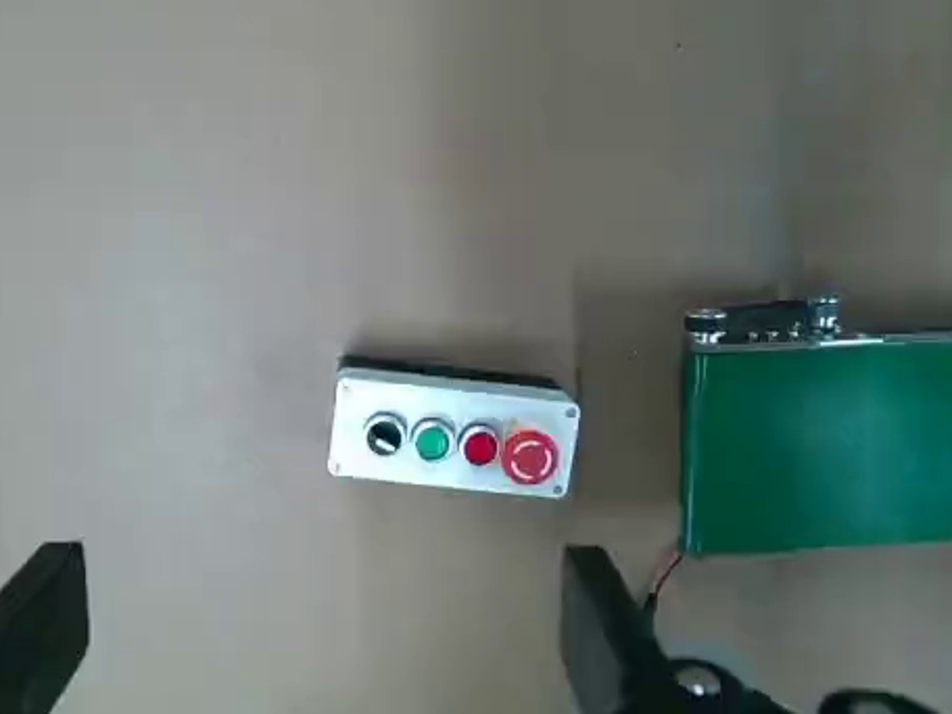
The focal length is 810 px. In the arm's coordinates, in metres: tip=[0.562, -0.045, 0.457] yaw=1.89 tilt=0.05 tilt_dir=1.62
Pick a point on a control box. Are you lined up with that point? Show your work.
Control box: pixel (454, 429)
Going straight down, the gripper lands at: (343, 277)
Error right in the picture ≈ 0.076 m
Error up in the picture ≈ -0.097 m
Picture right, in the arm's axes = (cos(yaw), sin(yaw)) = (cos(1.89), sin(1.89)) = (-0.314, 0.949)
Picture up, in the arm's axes = (-sin(yaw), cos(yaw)) = (-0.949, -0.314)
Move = error right × picture right + error up × picture up = 0.076 × (-0.314, 0.949) + (-0.097) × (-0.949, -0.314) = (0.068, 0.103) m
Target = tip + move = (0.562, -0.045) + (0.068, 0.103) = (0.630, 0.058) m
Length of the move = √(0.068² + 0.103²) = 0.123 m
Lined up (within 0.02 m)? 0.123 ≥ 0.02, so no
